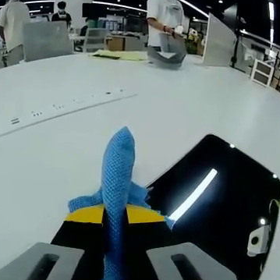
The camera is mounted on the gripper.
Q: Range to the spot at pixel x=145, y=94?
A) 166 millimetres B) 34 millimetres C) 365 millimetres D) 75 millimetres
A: C
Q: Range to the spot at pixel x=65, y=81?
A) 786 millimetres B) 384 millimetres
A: B
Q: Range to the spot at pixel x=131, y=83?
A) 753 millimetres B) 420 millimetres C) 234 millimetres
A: B
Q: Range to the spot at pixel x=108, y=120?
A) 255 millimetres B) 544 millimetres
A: A
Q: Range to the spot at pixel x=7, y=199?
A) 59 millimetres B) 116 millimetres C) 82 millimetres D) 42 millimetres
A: B
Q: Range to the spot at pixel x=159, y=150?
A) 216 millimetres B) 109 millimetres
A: A
